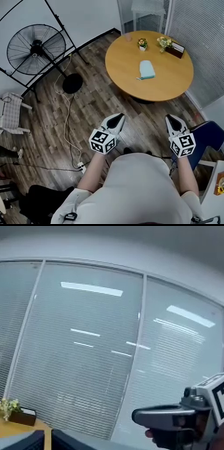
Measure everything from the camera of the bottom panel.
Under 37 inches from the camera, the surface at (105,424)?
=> nope
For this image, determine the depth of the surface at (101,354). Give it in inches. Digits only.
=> 53.6
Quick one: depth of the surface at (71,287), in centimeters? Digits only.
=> 149.6
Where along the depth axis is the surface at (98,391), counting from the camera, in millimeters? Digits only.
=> 1262
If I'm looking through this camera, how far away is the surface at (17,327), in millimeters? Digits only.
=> 1256
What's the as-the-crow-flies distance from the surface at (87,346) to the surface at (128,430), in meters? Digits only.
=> 0.903
